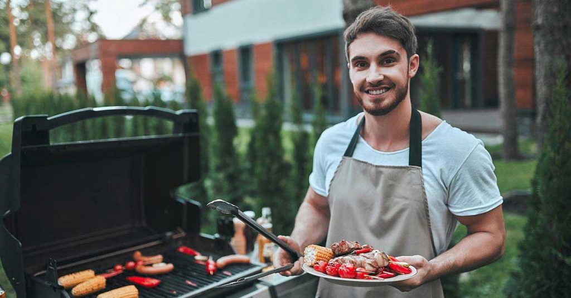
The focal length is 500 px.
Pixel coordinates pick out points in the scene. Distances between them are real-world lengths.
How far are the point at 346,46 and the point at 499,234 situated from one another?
36.2 inches

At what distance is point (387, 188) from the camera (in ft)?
6.23

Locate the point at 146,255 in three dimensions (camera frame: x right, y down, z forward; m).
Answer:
(-0.72, 0.55, 2.61)

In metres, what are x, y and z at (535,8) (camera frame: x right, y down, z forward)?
(1.72, -0.97, 3.47)

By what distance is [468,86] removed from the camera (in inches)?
619

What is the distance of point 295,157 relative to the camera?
16.2 ft

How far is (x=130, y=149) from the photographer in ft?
8.40

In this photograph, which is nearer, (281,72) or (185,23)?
(281,72)

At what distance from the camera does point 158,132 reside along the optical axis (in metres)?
6.61

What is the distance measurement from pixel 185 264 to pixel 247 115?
43.4ft

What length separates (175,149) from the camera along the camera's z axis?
273 centimetres

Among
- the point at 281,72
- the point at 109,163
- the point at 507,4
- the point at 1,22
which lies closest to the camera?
the point at 109,163

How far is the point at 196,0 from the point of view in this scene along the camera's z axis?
60.3 ft

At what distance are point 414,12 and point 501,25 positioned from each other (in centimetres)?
161

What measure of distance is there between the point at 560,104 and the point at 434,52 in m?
12.6

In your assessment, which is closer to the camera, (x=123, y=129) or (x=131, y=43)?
(x=123, y=129)

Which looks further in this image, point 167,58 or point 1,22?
point 167,58

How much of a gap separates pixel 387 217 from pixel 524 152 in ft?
27.8

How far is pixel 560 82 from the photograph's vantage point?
2734mm

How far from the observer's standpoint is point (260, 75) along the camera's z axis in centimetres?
1553

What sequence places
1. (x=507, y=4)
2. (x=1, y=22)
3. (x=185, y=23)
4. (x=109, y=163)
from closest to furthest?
(x=109, y=163), (x=1, y=22), (x=507, y=4), (x=185, y=23)

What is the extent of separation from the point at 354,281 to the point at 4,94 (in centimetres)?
393

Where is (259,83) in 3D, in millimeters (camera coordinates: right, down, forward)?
(-812, -2008, 15430)
